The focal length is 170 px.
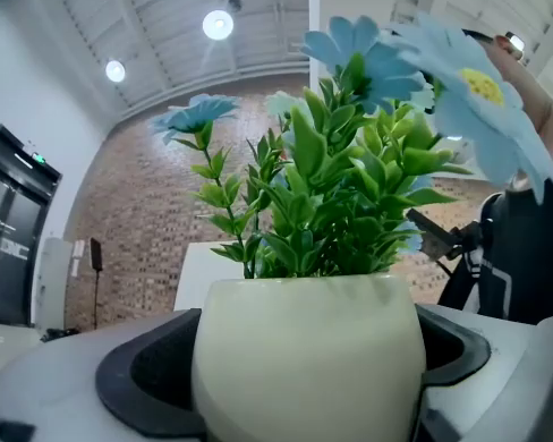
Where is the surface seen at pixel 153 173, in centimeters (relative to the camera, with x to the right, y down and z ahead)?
(-190.0, -71.7, 239.0)

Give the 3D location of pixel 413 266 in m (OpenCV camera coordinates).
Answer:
(1.303, 0.447, 1.313)

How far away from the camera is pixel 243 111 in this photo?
8.692 feet

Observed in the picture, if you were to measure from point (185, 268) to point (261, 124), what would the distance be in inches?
85.66

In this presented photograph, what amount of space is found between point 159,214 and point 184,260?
30.48 inches

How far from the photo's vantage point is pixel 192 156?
7.759ft

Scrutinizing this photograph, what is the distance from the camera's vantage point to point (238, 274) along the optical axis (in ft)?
4.95

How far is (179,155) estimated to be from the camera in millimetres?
2437

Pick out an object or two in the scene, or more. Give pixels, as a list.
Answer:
- flower pot (309,334)

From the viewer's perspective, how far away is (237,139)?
7.713 feet

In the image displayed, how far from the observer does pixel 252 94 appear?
2872mm

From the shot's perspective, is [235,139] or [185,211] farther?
[235,139]

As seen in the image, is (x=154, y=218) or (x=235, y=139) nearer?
(x=154, y=218)

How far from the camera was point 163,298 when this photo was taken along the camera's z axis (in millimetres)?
1621

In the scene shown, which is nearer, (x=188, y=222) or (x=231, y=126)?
(x=188, y=222)

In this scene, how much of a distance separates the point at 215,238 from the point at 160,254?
73.8 centimetres

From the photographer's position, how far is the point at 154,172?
2.40m

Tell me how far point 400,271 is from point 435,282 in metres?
0.44
